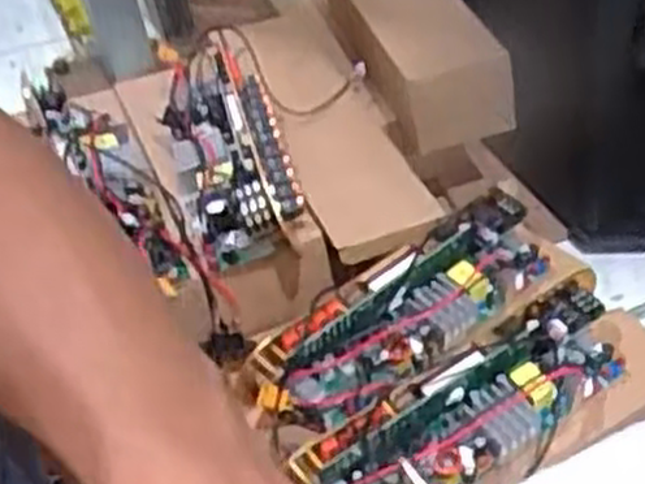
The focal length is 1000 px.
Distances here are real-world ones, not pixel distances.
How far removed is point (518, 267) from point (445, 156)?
5.98 inches

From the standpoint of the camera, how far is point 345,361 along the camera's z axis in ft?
2.428

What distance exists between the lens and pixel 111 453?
248mm

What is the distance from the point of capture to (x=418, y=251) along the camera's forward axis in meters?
0.773

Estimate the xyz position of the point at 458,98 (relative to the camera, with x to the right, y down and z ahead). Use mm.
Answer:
(115, -121, 849)

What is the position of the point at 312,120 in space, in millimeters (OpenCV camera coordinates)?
(-5, -103, 885)

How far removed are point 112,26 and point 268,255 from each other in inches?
31.72

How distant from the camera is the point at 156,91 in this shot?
3.127 ft

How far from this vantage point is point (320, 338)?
73.3cm

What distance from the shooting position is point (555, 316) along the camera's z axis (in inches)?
27.30

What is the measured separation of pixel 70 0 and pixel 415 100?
73.5 centimetres

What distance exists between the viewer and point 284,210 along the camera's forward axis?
763 mm

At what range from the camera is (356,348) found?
74.3 cm

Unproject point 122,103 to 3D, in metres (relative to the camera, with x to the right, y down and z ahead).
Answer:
(-0.170, -0.120, 0.957)

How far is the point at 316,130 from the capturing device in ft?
2.863

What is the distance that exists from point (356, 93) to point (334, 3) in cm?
11.9
